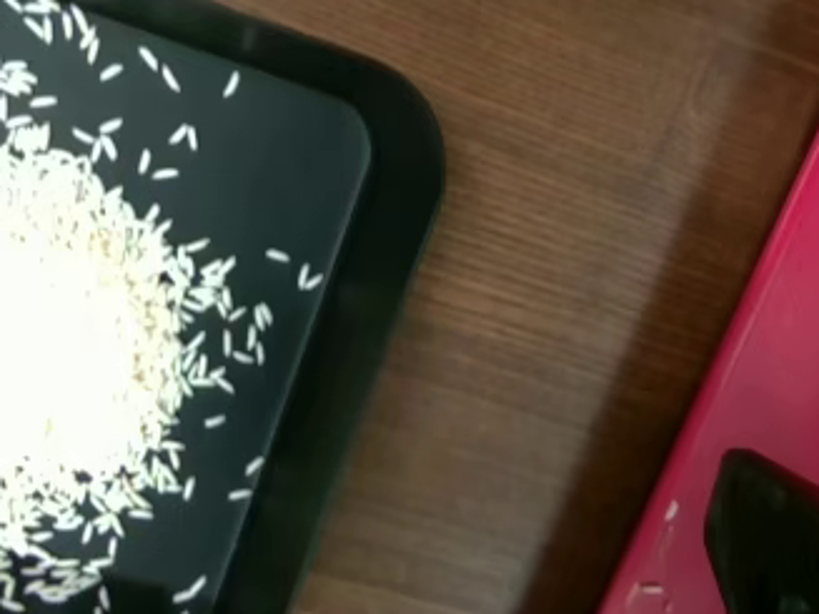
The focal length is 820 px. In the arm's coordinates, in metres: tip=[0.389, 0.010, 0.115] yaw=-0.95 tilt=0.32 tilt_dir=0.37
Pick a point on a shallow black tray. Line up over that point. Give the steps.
Shallow black tray: pixel (384, 204)
Where the gripper would land: (280, 261)
Gap right in the image: about 0.027 m
Gap up in the image: about 0.016 m
Image right, in the arm's axes = (cos(yaw), sin(yaw)) = (cos(-0.95), sin(-0.95)) = (0.582, -0.813)
Image up, in the arm's axes = (-sin(yaw), cos(yaw)) = (0.813, 0.582)
Move = gap right * image right + gap up * image up = 0.027 * (0.582, -0.813) + 0.016 * (0.813, 0.582) = (0.029, -0.013) m
New position = tip + move = (0.389, 0.010) + (0.029, -0.013) = (0.418, -0.003) m
Length of the move = sqrt(0.029^2 + (-0.013)^2) = 0.032 m
Lined up before moving (within 0.02 m)? 0.032 >= 0.02, so no
